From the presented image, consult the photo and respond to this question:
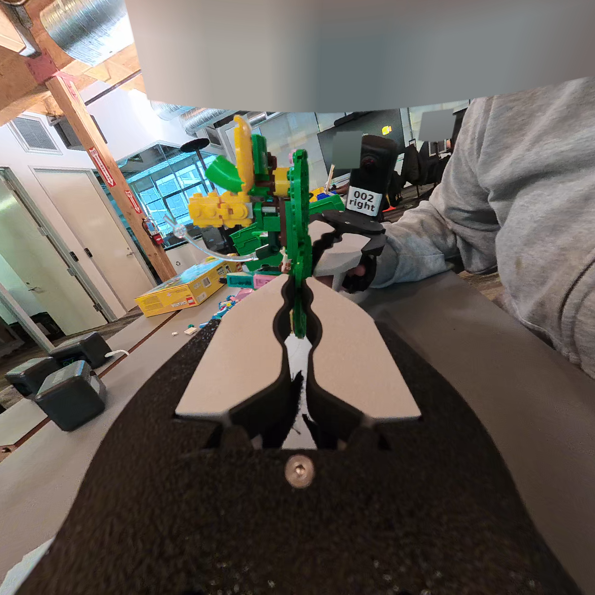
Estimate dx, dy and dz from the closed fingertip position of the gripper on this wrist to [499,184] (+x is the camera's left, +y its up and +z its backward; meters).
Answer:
(-0.185, 0.094, -0.085)

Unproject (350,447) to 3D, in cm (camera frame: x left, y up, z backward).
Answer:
(-1.2, -3.4, -5.6)

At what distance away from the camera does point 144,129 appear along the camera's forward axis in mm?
4154

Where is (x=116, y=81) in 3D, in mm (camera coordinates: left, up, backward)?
(2676, 3183, -3682)

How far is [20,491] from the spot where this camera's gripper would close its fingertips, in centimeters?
34.8

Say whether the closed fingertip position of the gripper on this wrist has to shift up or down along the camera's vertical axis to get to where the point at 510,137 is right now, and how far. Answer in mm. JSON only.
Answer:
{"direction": "up", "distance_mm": 125}

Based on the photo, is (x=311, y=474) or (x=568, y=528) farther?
(x=568, y=528)

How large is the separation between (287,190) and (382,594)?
136 millimetres

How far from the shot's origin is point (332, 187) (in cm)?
323.4

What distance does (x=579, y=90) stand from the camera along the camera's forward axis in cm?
15.7

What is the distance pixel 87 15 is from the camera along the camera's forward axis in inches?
79.07

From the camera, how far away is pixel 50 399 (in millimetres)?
289

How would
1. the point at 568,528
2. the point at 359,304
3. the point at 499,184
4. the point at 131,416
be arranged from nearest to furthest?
the point at 131,416
the point at 568,528
the point at 499,184
the point at 359,304

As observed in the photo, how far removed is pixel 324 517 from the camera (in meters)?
0.04

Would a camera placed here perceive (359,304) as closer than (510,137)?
No

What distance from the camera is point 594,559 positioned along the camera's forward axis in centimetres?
10.0

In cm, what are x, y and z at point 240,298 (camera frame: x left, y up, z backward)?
(12.6, -0.2, -54.8)

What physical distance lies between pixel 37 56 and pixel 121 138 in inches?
61.31

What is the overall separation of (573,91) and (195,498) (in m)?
0.28

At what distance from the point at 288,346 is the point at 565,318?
247mm

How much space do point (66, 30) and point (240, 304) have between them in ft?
11.47

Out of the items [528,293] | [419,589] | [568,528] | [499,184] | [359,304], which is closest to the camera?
[419,589]

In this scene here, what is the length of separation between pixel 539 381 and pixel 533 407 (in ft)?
0.08

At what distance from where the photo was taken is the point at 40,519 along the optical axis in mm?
206

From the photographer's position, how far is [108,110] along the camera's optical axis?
4048mm

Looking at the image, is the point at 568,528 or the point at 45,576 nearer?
the point at 45,576

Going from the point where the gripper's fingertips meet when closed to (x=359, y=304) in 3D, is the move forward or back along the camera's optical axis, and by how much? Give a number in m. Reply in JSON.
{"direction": "forward", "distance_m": 0.211}
